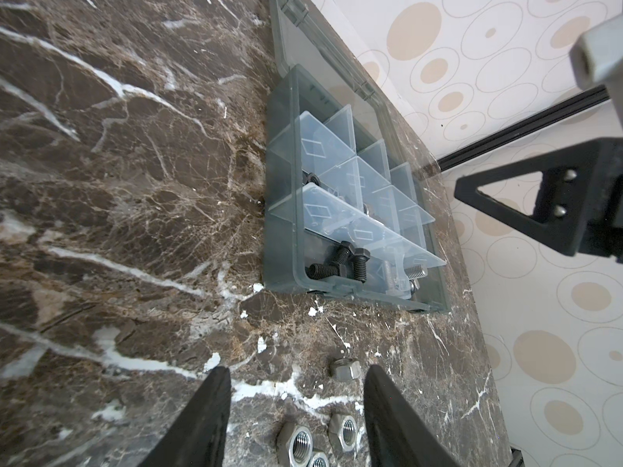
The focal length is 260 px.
The counter at (87, 202) and the spot at (463, 404) are 56.3 cm apart.
The spot at (11, 372) and the spot at (315, 219) are 20.1 cm apart.
The spot at (306, 146) and the spot at (264, 308) are 14.4 cm apart.
The spot at (168, 115) and the spot at (48, 116) are 6.9 cm apart.
The image puts the counter at (87, 202) at a depth of 13.4 cm.
